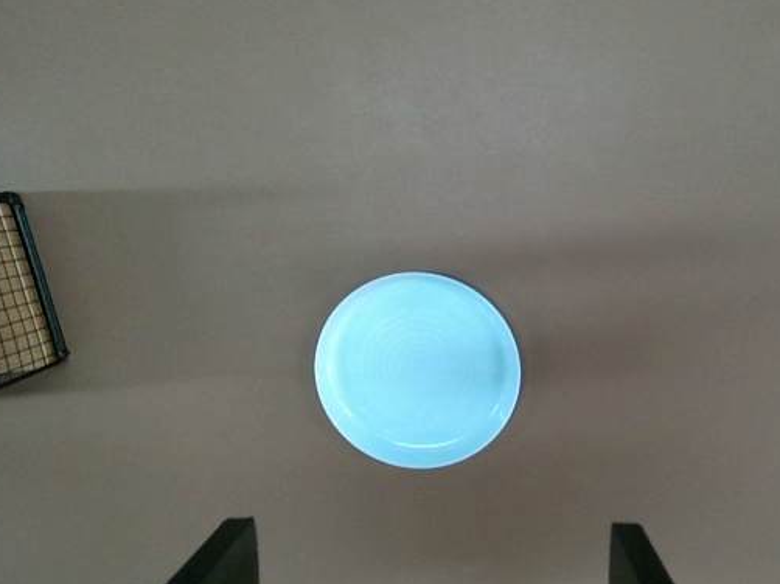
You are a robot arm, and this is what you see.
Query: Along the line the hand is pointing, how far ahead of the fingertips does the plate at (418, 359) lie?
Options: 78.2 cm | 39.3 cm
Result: 39.3 cm
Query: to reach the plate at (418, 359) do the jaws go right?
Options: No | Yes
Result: No
